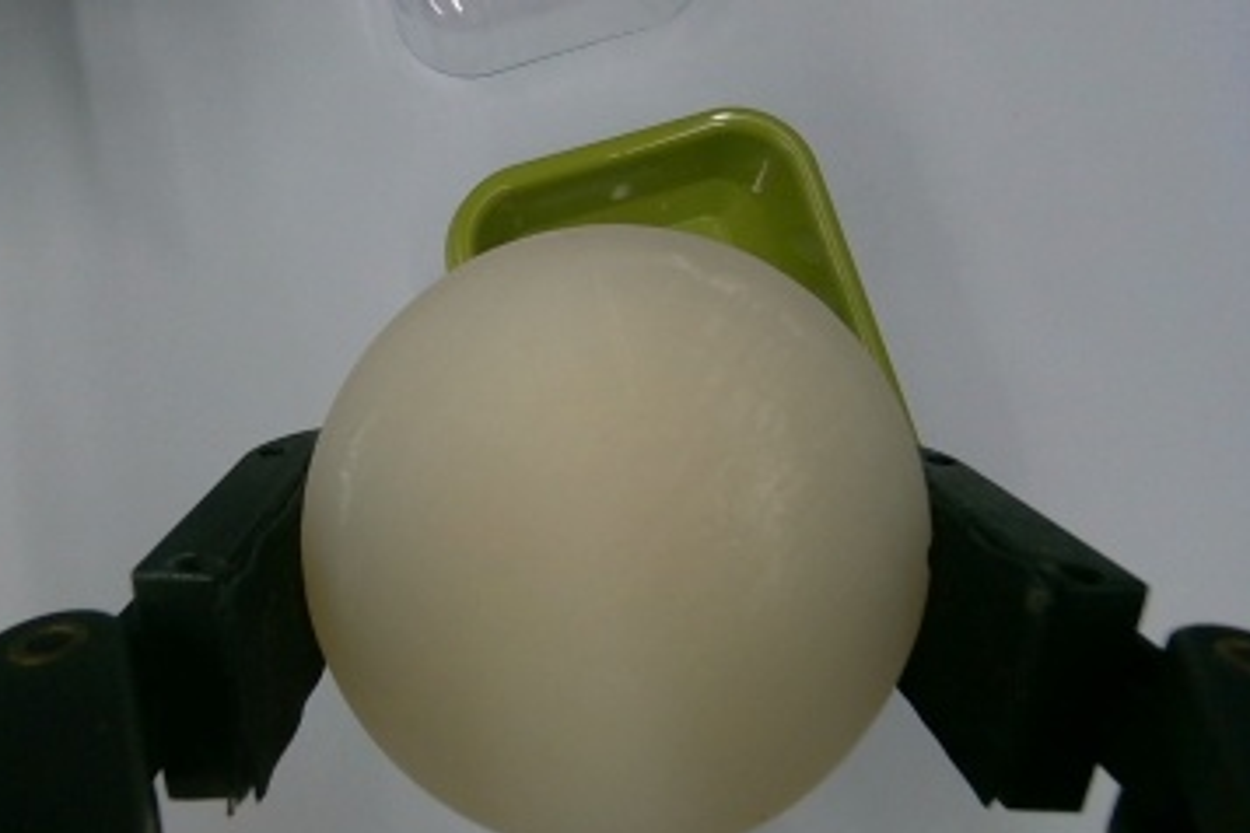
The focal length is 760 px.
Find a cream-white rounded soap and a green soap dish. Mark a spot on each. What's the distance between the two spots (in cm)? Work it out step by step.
Cream-white rounded soap: at (617, 516), depth ≈ 7.0 cm
Green soap dish: at (712, 173), depth ≈ 20.0 cm
Gap in the image plane ≈ 8.5 cm
Depth gap = 20.0 − 7.0 = 13.0 cm
Straight-line distance = √(gap in the image plane² + depth gap²) = √(8.5² + 13.0²) = 15.5 cm
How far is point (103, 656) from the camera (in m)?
0.062
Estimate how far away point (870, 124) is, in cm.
22.4
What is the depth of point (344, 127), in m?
0.229
